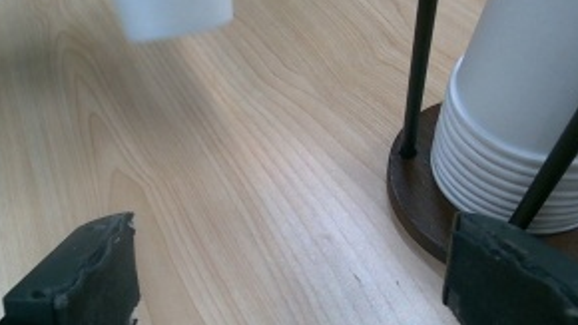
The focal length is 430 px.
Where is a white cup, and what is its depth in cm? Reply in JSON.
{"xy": [170, 6], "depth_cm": 19.6}
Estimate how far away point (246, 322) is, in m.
0.191
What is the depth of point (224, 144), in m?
0.253
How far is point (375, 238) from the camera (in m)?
0.204
